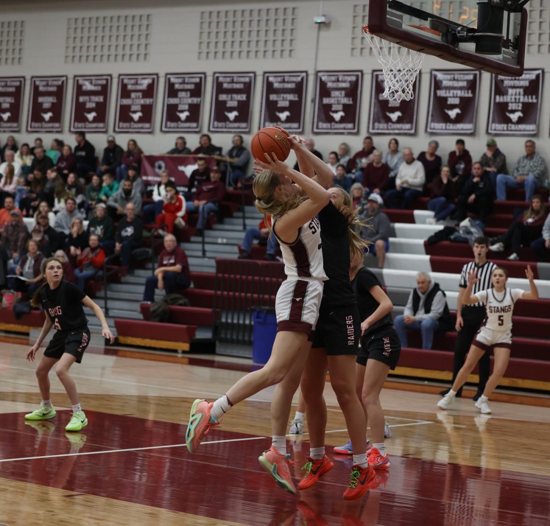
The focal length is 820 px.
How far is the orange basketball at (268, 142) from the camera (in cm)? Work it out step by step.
Edges: (250, 145), (291, 145)
Real size ≈ 23.9 cm
Size in the image = 291 − 250 = 41 px
Depth = focal length × real size ÷ size in the image = 820 × 23.9 ÷ 41 = 478.0 cm
